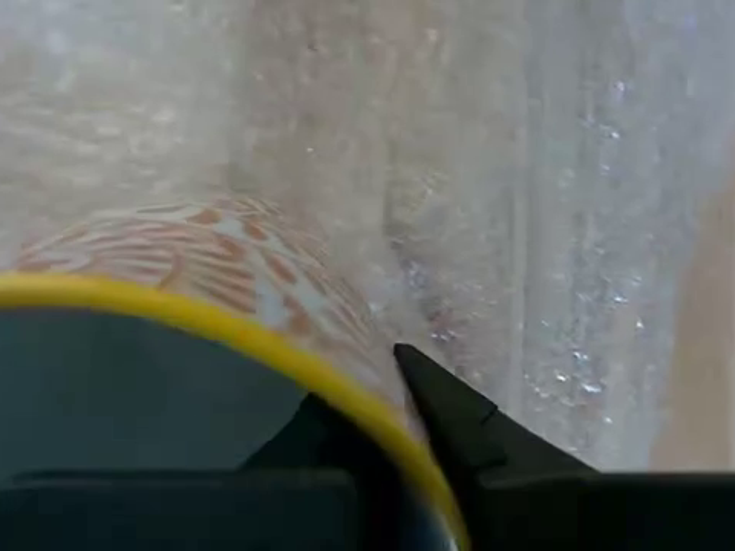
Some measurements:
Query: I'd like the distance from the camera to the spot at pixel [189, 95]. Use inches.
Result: 6.4 inches.
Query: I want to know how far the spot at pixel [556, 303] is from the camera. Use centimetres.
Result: 19.4 centimetres.
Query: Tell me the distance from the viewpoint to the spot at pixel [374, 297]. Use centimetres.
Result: 17.8 centimetres.
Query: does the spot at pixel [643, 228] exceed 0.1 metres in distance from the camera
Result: Yes.
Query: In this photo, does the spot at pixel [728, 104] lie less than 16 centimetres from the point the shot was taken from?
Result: No.
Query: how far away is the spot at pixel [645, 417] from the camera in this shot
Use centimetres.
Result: 20.5 centimetres.
